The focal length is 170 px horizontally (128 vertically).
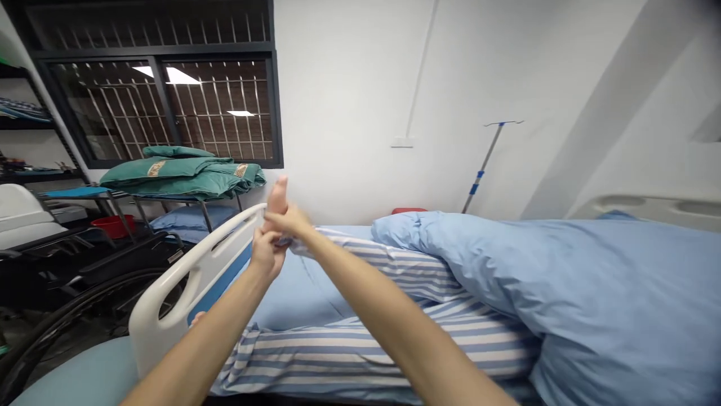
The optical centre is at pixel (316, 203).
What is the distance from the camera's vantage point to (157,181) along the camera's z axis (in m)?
0.77

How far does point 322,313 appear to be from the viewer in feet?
1.69

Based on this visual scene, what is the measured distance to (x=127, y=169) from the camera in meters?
0.72

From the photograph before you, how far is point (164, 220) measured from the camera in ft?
3.19

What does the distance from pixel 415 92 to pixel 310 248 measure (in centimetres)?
98.5

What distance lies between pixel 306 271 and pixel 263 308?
0.19 meters

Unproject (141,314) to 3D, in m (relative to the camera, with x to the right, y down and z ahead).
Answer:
(-0.328, 0.278, 0.328)

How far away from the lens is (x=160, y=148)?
2.316ft

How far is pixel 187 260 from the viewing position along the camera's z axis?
421mm

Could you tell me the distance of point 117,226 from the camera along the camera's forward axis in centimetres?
106.8

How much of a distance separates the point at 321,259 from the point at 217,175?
0.72 m

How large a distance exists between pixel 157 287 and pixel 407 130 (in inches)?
45.53

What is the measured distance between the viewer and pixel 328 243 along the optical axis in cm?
38.0

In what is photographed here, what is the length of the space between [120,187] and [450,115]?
1506 millimetres

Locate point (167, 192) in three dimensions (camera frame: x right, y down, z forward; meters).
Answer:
(-0.667, -0.062, 0.787)

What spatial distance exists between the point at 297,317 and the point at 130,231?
1015 mm

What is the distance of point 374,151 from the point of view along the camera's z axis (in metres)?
0.98

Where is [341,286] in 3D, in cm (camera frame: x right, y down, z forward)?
(4.1, 17.1, 27.1)
